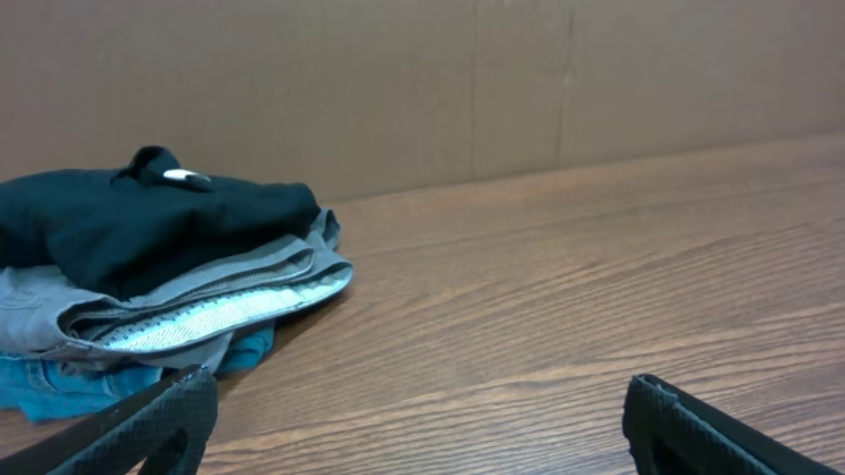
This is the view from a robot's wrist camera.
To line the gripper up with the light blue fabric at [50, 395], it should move twenty-six centimetres left and fifteen centimetres down.
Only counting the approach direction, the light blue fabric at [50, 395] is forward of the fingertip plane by fourteen centimetres.
